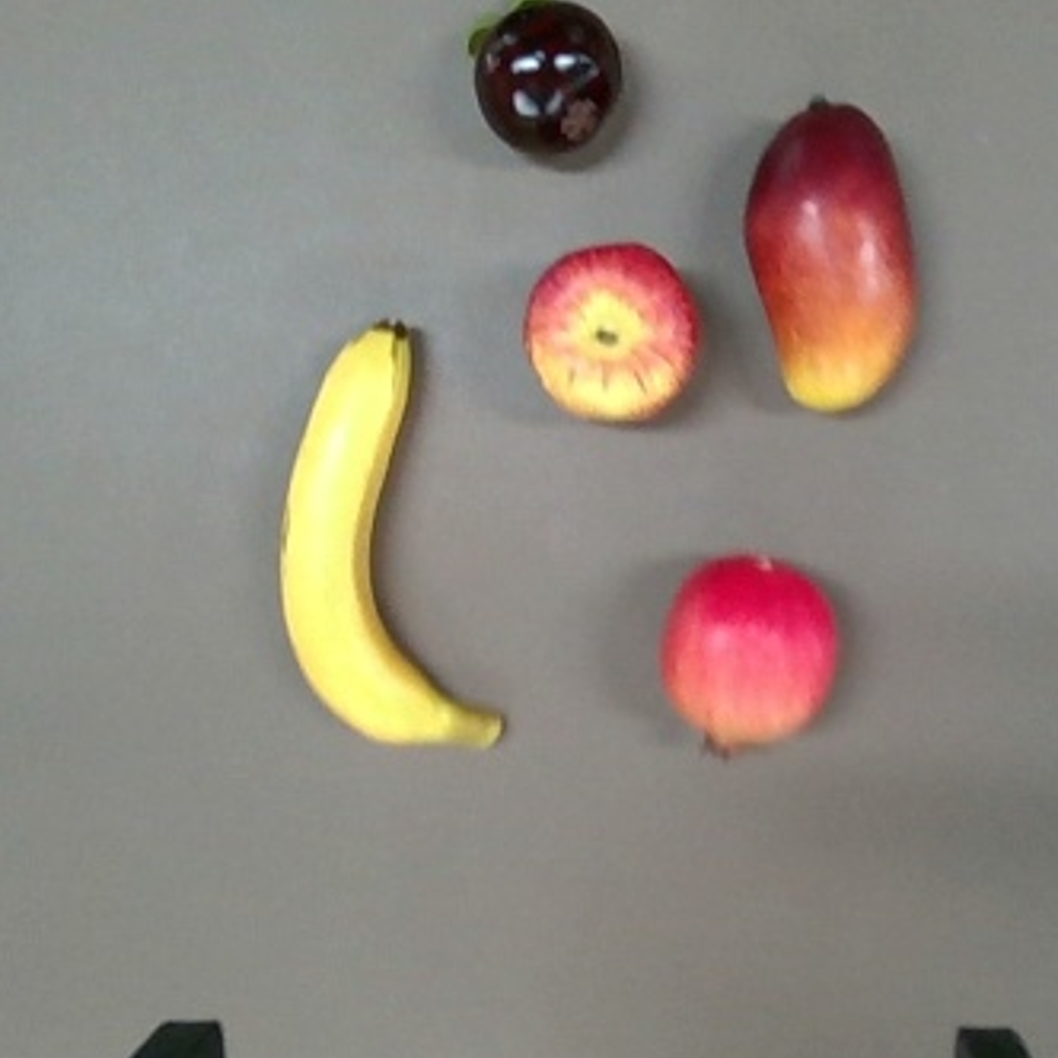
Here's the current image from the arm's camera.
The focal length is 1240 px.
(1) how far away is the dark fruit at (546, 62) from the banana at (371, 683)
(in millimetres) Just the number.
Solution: 268
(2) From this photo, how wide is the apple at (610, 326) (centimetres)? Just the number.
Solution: 6.8
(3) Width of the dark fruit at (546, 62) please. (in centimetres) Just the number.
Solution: 6.0
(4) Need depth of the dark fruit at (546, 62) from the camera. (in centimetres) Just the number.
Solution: 48.5
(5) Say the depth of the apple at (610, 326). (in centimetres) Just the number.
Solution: 48.7
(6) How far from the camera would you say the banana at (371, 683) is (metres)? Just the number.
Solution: 0.544
